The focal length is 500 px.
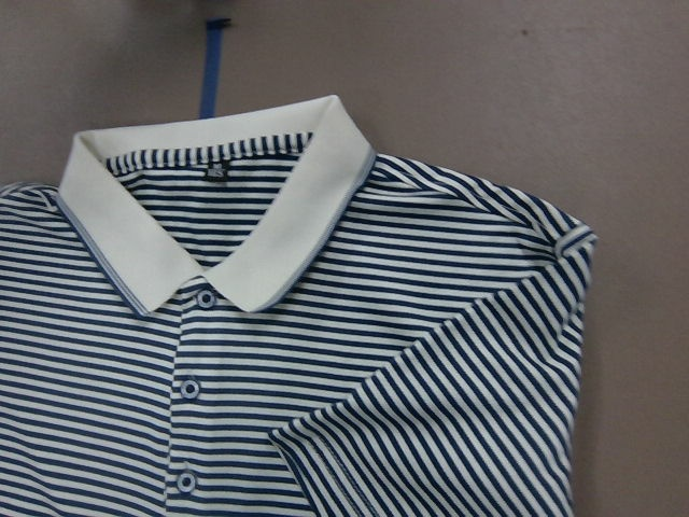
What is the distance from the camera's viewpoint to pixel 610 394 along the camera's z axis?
24.8 centimetres

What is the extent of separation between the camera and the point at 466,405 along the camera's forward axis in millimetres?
246

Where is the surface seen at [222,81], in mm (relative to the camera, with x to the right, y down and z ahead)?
(-77, -109, 309)

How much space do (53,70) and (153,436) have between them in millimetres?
246

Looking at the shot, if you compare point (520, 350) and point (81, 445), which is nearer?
point (520, 350)

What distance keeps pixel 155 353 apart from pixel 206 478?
75 mm

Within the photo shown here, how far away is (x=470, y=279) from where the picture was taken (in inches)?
10.48

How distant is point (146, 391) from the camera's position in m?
0.28

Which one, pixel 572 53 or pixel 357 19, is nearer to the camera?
pixel 572 53

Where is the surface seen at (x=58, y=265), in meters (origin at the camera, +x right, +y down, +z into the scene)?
(-0.177, 0.005, 0.306)

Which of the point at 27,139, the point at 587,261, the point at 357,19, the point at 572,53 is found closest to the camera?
the point at 587,261

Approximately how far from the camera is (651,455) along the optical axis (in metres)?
0.24

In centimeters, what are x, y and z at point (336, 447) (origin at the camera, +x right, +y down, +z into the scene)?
(-0.5, 10.0, 26.1)

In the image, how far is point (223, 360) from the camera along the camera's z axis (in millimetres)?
276

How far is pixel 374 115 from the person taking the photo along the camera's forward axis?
0.953 feet

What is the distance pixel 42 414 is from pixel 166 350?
81mm

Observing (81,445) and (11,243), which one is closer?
(81,445)

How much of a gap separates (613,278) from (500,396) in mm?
85

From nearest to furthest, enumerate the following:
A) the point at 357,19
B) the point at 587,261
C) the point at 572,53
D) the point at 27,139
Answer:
the point at 587,261 → the point at 572,53 → the point at 357,19 → the point at 27,139

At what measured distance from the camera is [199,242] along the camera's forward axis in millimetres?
294

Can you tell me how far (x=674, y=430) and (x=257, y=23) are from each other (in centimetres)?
32.2

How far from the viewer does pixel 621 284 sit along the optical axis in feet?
0.83

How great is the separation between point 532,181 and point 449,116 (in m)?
0.06
